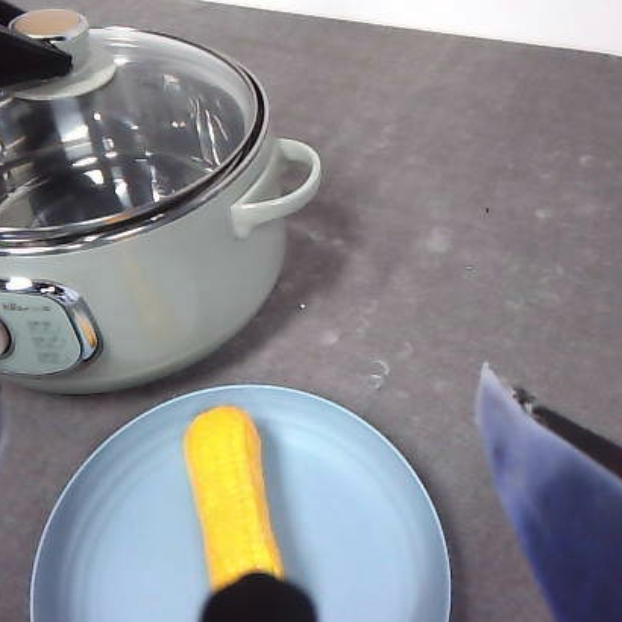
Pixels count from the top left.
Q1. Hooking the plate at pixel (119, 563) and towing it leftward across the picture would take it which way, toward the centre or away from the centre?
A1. away from the centre

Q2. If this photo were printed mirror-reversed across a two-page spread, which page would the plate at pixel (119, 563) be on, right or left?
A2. right

